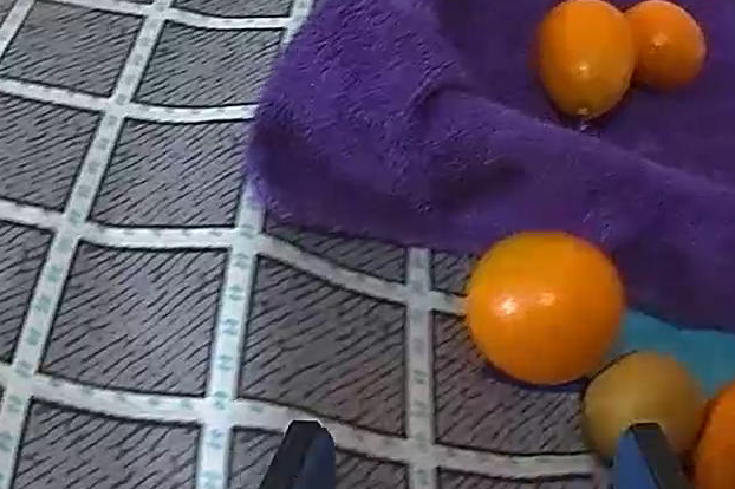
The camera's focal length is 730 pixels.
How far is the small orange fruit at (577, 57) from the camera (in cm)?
22.1
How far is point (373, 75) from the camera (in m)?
0.148
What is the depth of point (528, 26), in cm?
24.1
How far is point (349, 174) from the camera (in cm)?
15.7
